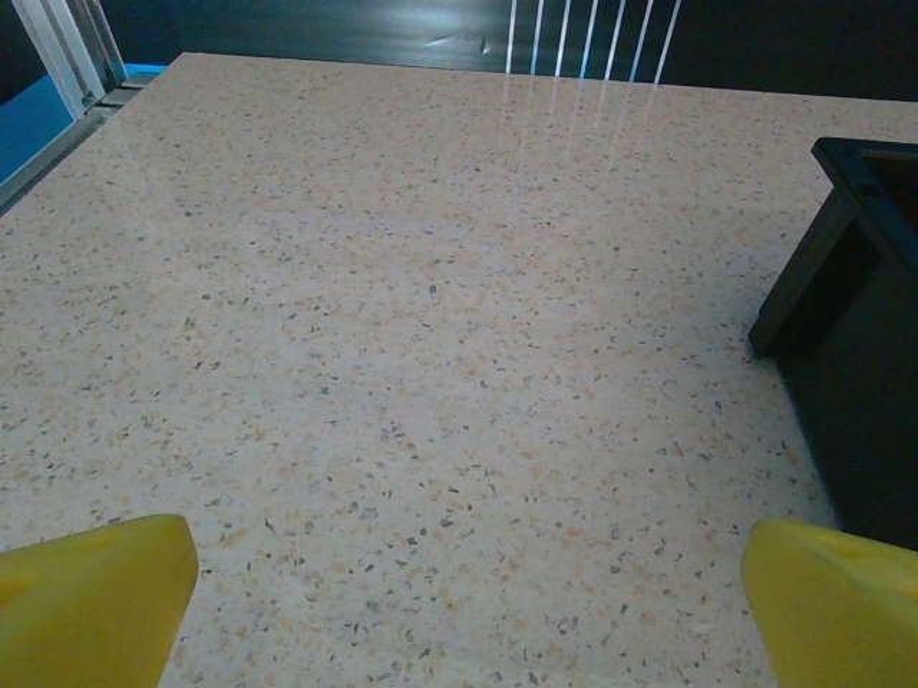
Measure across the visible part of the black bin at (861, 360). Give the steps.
Real size ≈ 12.5 cm
Edge pixels: (833, 138), (833, 503)
Size in the image = 503 − 138 = 365 px
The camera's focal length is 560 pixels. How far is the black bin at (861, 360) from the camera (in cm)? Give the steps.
Depth = focal length × real size / size in the image = 560 × 12.5 / 365 = 19.2 cm
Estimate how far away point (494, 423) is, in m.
0.20
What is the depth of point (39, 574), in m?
0.07
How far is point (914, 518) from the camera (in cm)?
14.8
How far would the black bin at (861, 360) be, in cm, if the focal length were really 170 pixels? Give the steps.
Depth = focal length × real size / size in the image = 170 × 12.5 / 365 = 5.8 cm
